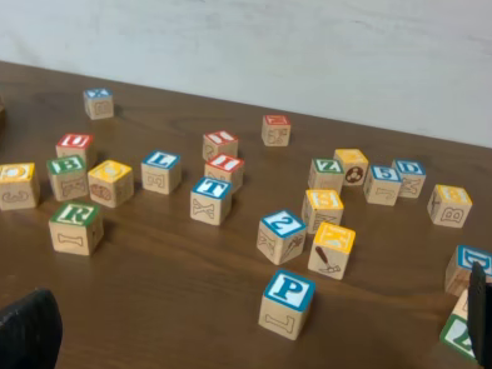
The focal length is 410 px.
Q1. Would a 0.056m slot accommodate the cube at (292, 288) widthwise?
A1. yes

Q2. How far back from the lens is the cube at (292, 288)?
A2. The camera is 0.281m from the cube at (292, 288).

